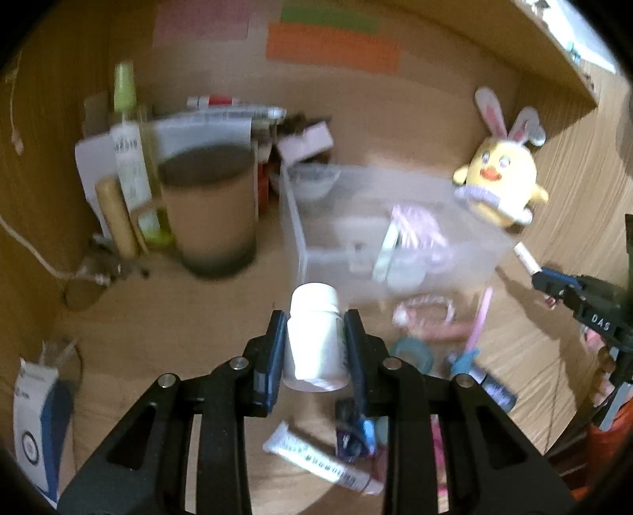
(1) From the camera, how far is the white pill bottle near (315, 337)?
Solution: About 9.8 centimetres.
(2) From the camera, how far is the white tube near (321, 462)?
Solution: About 11.3 centimetres.
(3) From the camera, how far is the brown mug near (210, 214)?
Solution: About 18.3 centimetres.
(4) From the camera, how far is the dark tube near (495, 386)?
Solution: About 14.3 centimetres.
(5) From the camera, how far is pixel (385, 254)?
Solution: About 17.9 centimetres.
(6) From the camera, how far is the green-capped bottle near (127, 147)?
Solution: About 15.4 centimetres.
